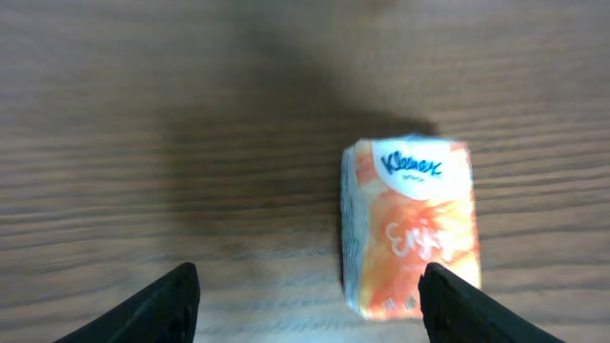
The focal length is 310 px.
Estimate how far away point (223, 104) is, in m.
0.154
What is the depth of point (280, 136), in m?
0.156
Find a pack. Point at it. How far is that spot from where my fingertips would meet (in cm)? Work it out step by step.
Where the fingertips would meet: pixel (304, 282), depth ≈ 9.5 cm
Pack: pixel (410, 229), depth ≈ 12.4 cm
Forward = object depth − fingertip depth = 12.4 − 9.5 = 2.9 cm
Right of the fingertips ≈ 4.2 cm
Down from the fingertips ≈ -1.1 cm
Distance = √(forward² + right² + down²) = √(2.9² + 4.2² + (-1.1)²) = 5.2 cm
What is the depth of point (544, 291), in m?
0.166
